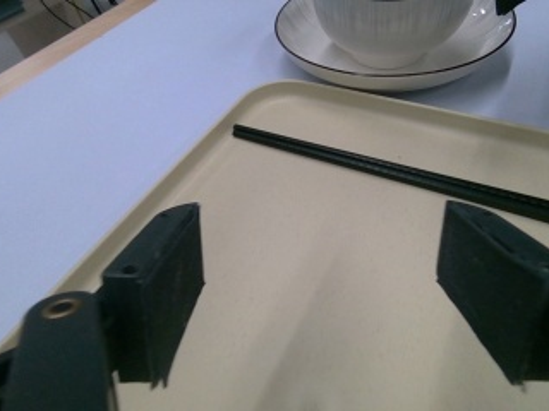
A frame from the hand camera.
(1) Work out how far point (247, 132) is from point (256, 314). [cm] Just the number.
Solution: 12.9
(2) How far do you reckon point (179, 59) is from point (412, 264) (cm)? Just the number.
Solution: 27.9
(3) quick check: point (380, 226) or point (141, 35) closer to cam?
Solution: point (380, 226)
